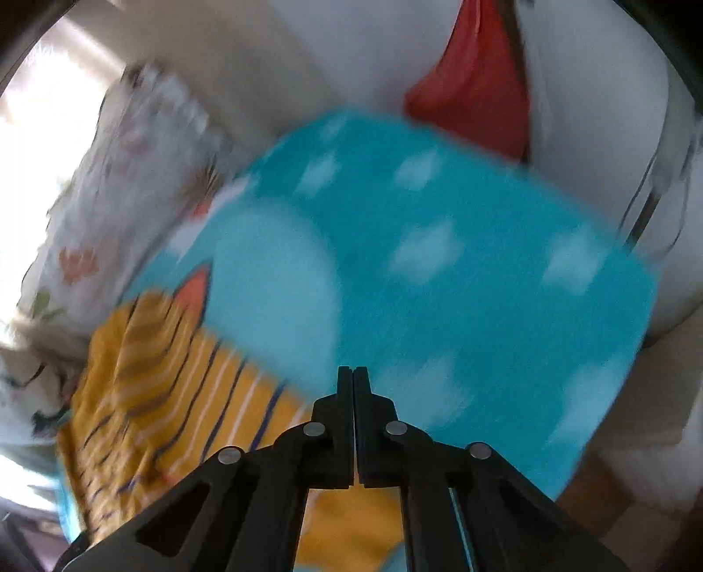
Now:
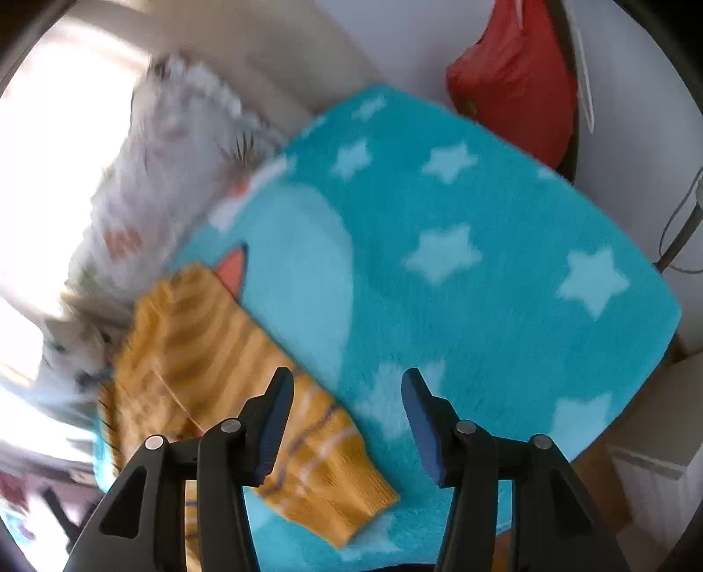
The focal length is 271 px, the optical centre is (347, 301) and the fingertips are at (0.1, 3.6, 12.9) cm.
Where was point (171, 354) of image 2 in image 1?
[130, 390]
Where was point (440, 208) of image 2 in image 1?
[417, 209]
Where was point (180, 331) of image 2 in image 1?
[139, 363]
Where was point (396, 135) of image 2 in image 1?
[364, 148]
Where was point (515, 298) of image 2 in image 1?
[504, 286]
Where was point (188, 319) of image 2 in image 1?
[147, 348]
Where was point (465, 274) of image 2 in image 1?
[450, 268]
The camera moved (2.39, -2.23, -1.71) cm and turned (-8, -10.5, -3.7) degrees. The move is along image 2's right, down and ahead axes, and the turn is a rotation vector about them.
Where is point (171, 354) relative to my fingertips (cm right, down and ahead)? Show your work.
Match in image 1: (130, 390)
Lens distortion: too large to triangulate
Depth ≈ 25.3 cm
Right of the camera ≈ -19.8 cm
Down from the camera ≈ 6.0 cm
Offset = (right, down, depth) − fingertips = (-19.8, 6.0, 25.3) − (0.1, 3.6, 12.9) = (-19.9, 2.4, 12.4) cm
If I closed now, would that point be between the fingertips? no
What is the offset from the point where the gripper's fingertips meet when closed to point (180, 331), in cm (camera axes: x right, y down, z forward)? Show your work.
Match in image 1: (139, 363)
Lens distortion: too large to triangulate
Depth ≈ 27.6 cm
Right of the camera ≈ -19.9 cm
Down from the camera ≈ 3.6 cm
Offset = (right, down, depth) − fingertips = (-19.9, 3.6, 27.6) − (0.1, 3.6, 12.9) = (-20.0, 0.0, 14.7) cm
If I closed now, would that point be between the fingertips? no
